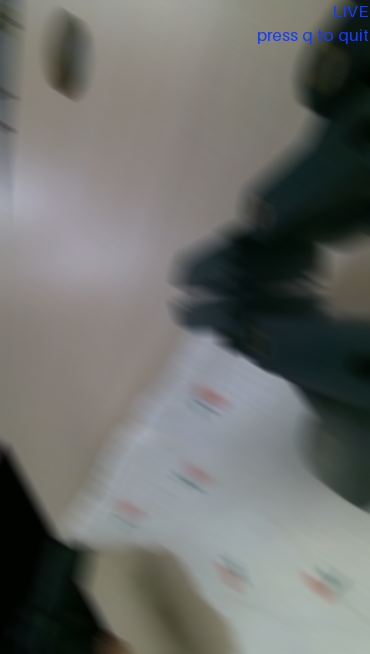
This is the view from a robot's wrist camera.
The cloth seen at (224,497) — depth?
0.225m
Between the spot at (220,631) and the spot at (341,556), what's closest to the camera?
the spot at (341,556)
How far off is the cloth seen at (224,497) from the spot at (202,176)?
0.204m
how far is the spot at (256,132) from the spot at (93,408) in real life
0.273m
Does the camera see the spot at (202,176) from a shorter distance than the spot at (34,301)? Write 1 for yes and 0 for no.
1
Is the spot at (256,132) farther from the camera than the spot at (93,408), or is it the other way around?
the spot at (93,408)
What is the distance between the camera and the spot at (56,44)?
0.256m
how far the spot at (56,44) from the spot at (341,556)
0.396m
